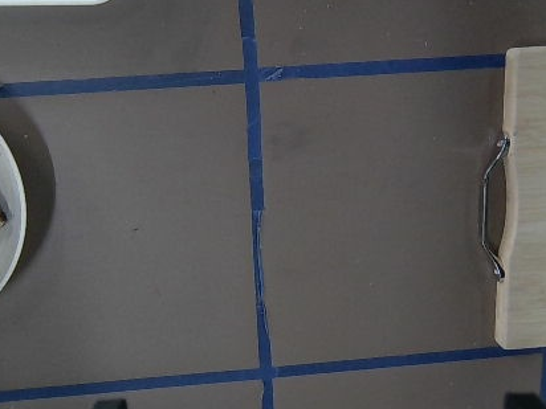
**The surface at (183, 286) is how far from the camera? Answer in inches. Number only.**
18.7

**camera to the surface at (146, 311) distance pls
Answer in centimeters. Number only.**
47.7

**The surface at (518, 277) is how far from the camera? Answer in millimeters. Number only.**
482

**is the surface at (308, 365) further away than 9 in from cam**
yes

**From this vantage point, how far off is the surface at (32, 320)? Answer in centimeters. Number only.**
47.1

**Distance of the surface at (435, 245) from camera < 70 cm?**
yes

